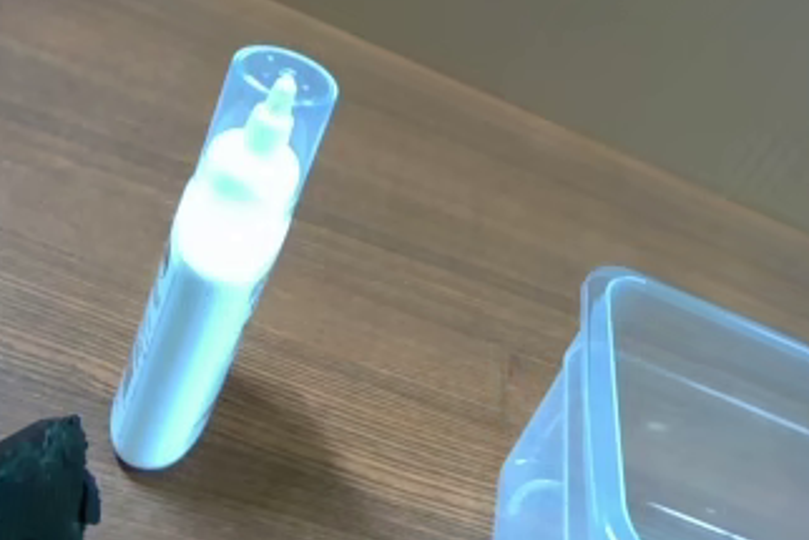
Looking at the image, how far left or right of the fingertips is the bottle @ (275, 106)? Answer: 5.7 cm to the left
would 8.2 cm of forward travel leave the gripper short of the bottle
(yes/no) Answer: yes
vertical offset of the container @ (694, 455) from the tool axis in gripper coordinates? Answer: 16.3 cm down
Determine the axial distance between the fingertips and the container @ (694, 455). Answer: about 16.2 cm
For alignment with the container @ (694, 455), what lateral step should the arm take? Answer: 8.0 cm to the right
